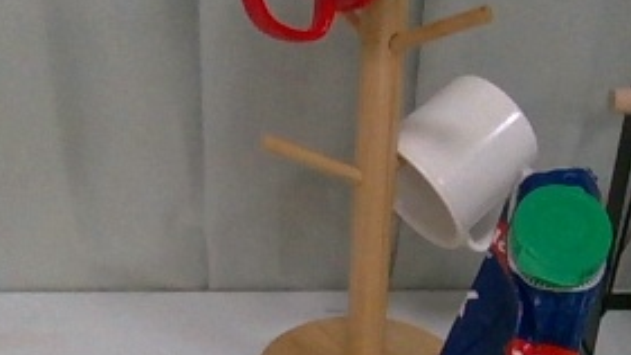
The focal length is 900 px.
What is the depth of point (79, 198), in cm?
55.8
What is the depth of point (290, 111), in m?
0.523
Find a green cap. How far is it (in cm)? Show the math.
Pixel: (560, 239)
Edges: (510, 235), (611, 235)
Size in the image = 611 − 510 = 101 px
Physical size ≈ 3.0 cm
Depth = focal length × physical size ÷ size in the image = 900 × 3.0 ÷ 101 = 26.7 cm
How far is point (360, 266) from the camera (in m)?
0.473
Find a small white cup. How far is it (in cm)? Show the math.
Pixel: (465, 144)
Edges: (419, 233), (496, 88)
Size in the image = √((496 − 419)² + (233 − 88)²) = 164 px
Physical size ≈ 8.6 cm
Depth = focal length × physical size ÷ size in the image = 900 × 8.6 ÷ 164 = 47.2 cm
